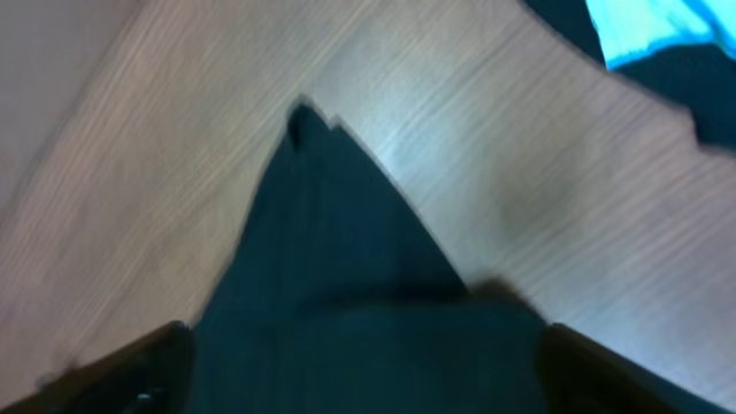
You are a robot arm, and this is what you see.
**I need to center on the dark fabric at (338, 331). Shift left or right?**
Left

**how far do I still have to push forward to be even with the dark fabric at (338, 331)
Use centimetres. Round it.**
17 cm

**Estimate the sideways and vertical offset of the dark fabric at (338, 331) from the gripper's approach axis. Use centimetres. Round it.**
2 cm to the left, 16 cm down

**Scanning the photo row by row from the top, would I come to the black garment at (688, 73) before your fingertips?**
Yes

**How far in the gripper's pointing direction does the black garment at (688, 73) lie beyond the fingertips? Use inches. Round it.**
7 in

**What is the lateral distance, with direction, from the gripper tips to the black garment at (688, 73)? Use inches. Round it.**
8 in to the right

